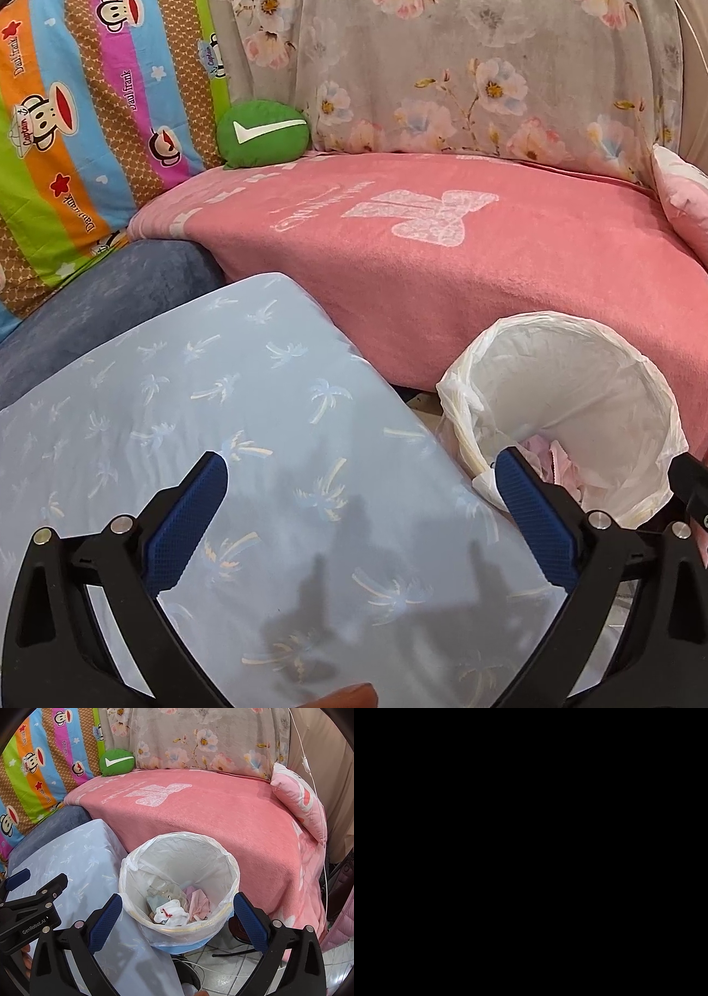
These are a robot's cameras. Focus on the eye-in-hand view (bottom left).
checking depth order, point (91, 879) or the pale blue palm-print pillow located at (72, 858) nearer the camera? point (91, 879)
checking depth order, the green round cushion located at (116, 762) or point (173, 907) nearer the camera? point (173, 907)
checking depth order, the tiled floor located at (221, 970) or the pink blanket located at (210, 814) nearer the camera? the pink blanket
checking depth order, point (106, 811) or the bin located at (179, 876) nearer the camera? the bin located at (179, 876)
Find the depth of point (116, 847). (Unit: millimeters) 494 mm
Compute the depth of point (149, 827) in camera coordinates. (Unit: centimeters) 43.1 cm
